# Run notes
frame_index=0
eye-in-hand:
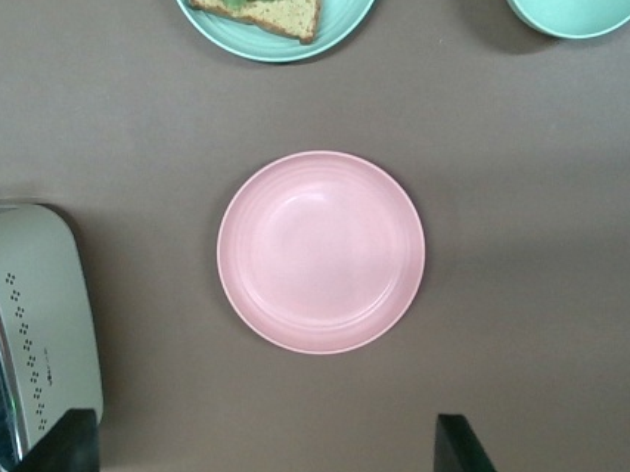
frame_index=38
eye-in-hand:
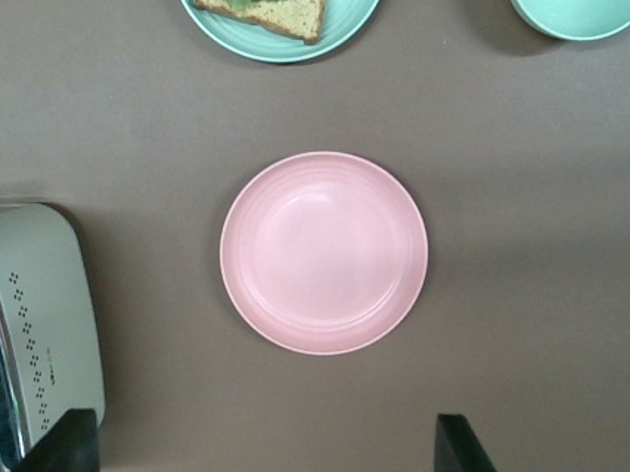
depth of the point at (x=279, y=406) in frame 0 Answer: ~0.596 m
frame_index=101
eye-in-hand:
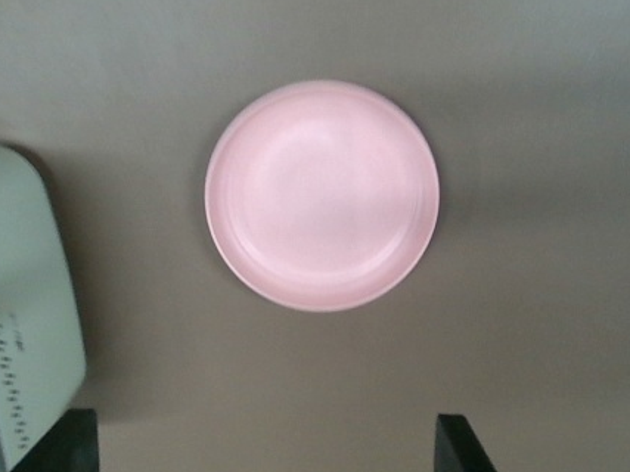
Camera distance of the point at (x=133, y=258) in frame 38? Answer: ~0.565 m
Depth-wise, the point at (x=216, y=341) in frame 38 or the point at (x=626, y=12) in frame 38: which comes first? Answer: The point at (x=626, y=12) in frame 38
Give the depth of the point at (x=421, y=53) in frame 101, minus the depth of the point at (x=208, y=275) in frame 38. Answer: -0.099 m
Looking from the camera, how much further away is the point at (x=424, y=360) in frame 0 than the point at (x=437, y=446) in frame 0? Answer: ~0.442 m
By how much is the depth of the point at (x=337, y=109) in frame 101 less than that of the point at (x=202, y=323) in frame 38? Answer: 0.099 m
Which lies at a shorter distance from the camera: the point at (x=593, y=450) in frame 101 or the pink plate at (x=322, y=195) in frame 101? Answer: The pink plate at (x=322, y=195) in frame 101
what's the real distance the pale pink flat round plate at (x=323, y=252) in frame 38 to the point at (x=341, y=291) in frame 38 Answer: ~0.043 m
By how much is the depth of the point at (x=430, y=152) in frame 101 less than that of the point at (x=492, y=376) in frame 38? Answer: 0.117 m
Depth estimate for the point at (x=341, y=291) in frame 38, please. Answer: ~0.572 m
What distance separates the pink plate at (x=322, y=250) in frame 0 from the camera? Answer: ~0.566 m
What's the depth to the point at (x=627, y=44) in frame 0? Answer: ~0.538 m
